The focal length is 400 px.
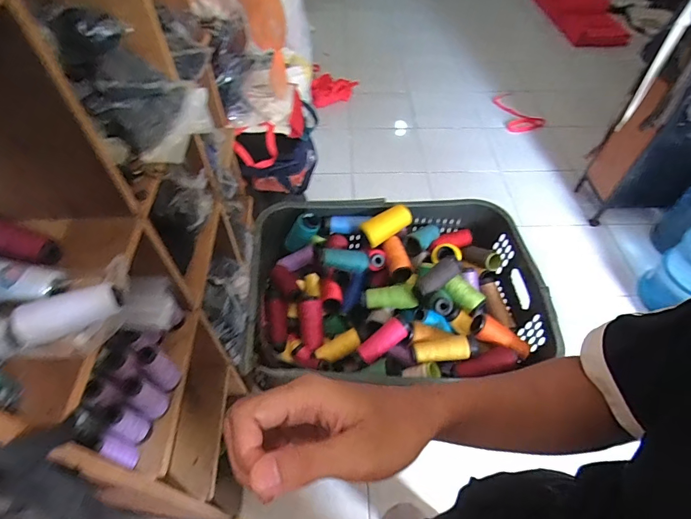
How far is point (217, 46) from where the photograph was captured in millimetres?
1073

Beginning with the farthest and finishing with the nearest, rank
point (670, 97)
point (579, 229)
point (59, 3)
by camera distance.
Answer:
1. point (579, 229)
2. point (670, 97)
3. point (59, 3)

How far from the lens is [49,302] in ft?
1.561

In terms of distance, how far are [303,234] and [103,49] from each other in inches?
18.31

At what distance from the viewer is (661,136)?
145.0 cm

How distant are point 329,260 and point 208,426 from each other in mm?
571

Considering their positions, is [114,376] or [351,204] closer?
[114,376]

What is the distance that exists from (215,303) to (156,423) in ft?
1.236

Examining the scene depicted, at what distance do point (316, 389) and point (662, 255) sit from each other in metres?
1.924

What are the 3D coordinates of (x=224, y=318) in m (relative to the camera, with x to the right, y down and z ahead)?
(-0.318, 0.157, 1.044)

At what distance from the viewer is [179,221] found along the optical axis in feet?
2.903

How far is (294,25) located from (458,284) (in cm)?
146.3

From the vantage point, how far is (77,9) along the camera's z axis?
0.610 meters

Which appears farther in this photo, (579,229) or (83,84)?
(579,229)

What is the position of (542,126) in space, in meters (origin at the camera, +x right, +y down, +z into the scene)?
(1.124, -0.758, 2.257)

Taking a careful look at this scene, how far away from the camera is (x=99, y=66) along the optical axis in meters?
0.652

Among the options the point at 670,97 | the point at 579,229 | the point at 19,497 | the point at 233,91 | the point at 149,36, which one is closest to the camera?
the point at 19,497

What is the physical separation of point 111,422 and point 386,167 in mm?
2325

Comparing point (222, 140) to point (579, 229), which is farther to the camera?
point (579, 229)

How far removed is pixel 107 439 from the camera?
2.009 ft

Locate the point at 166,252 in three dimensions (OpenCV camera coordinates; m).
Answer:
(-0.329, -0.012, 0.726)

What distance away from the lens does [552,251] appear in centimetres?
177.3

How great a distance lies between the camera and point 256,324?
2.215 feet
